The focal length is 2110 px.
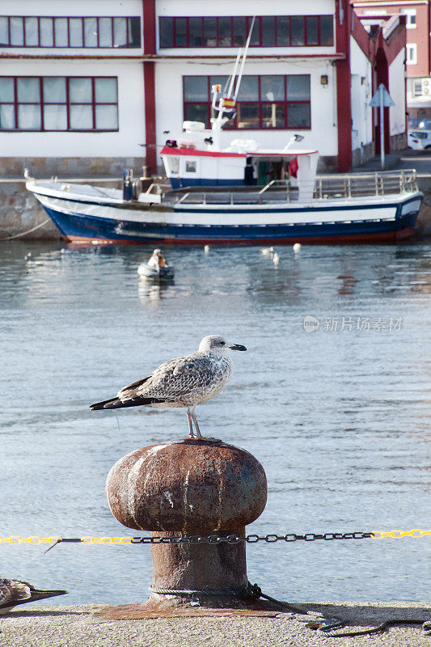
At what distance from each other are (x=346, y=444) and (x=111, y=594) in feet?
24.8

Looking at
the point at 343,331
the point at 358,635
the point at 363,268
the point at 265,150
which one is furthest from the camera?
the point at 265,150

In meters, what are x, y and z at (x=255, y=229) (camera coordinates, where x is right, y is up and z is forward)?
(1.33, 3.15, 70.56)

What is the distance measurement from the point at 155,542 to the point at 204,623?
1005 mm

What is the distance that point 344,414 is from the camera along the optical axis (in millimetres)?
24906

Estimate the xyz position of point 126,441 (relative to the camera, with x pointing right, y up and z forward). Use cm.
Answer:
(-96, -127, 2270)

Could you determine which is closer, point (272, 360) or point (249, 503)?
point (249, 503)

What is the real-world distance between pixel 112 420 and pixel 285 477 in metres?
6.06

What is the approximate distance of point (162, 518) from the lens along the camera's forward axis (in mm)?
11805

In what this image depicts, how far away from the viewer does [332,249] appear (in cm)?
6819

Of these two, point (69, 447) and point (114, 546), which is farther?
point (69, 447)

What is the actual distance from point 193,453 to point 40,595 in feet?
5.20

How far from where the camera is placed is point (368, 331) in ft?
125

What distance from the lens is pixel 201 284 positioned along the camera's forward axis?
170 ft

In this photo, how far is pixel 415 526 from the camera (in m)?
16.8

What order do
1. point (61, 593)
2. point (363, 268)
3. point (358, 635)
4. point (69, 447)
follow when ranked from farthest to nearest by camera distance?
point (363, 268)
point (69, 447)
point (61, 593)
point (358, 635)

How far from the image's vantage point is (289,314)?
41937 mm

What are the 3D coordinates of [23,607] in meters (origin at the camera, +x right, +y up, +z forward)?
(-1.16, -1.71, 12.67)

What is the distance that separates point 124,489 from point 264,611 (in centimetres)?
108

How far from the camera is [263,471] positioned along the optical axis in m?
12.0

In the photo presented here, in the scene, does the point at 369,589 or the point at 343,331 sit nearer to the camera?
the point at 369,589

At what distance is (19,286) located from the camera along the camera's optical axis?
51.4m

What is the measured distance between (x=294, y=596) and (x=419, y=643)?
4193mm
